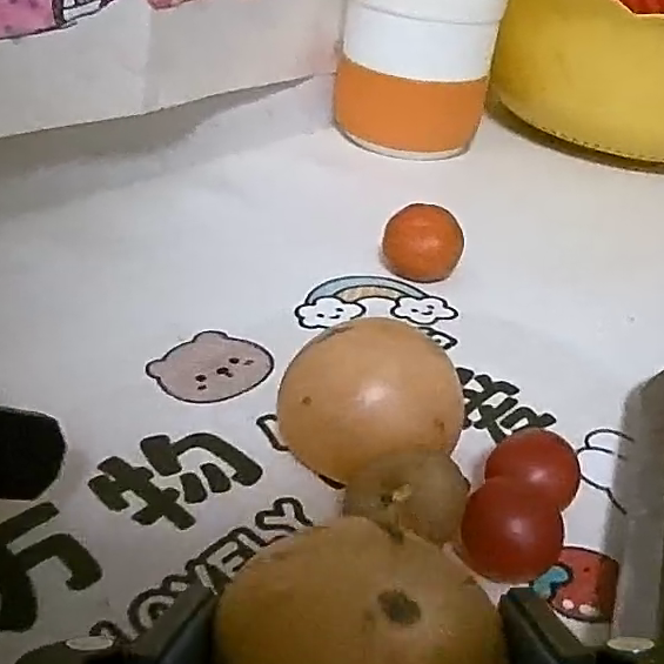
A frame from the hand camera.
[request] narrower than 5.9 centimeters, the orange at column 424, row 241?
[reply] yep
[request] For my depth test, please say which of the dark red round fruit at column 510, row 522 and the yellow bowl at column 601, row 76 is the farther object.
[reply] the yellow bowl
